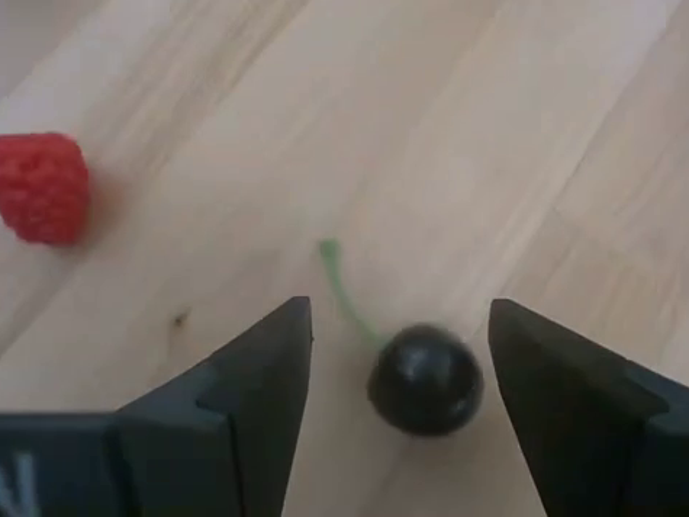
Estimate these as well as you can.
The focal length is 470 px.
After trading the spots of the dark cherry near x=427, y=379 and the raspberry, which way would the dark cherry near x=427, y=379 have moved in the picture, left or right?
left
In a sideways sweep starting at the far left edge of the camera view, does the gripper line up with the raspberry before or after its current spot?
before
